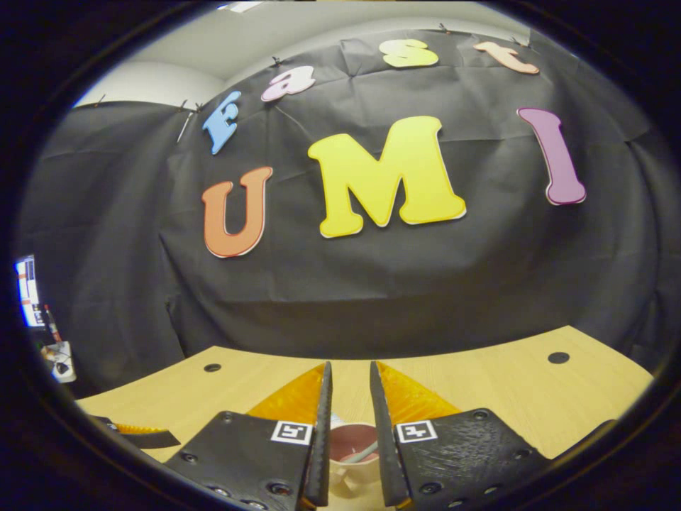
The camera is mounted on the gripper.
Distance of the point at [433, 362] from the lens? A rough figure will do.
0.42 m
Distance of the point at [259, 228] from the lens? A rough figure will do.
0.63 m
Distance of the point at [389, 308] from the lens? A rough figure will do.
0.50 m
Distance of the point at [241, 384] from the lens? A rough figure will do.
0.42 m
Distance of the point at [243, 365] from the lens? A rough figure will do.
0.52 m
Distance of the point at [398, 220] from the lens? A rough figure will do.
0.50 m
